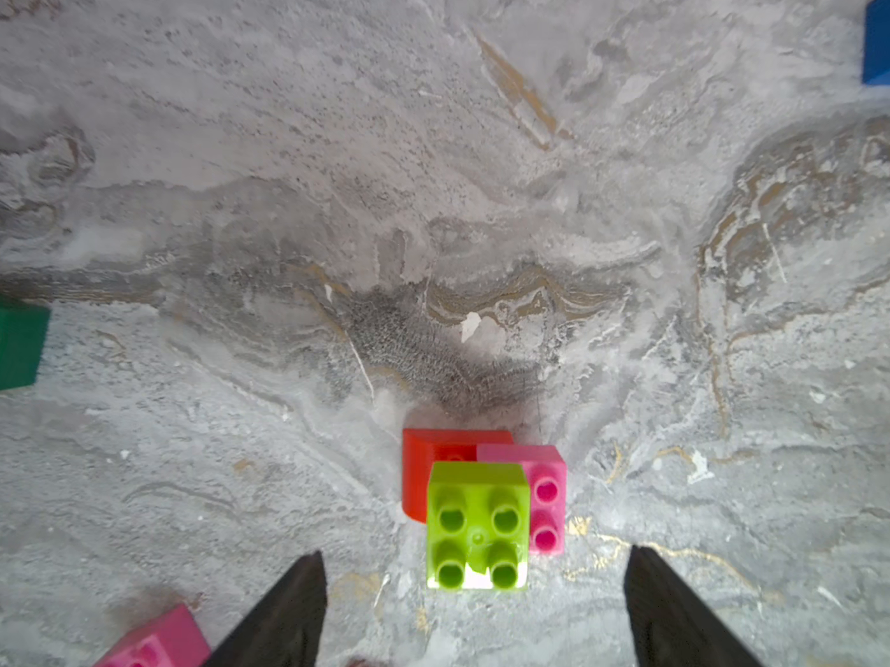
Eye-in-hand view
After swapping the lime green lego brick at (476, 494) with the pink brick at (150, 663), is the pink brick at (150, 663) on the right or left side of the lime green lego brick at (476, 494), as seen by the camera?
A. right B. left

A.

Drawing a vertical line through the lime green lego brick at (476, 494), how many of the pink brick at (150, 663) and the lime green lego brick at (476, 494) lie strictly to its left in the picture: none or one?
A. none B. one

B.

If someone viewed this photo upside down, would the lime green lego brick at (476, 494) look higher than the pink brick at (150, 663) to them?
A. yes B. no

B.

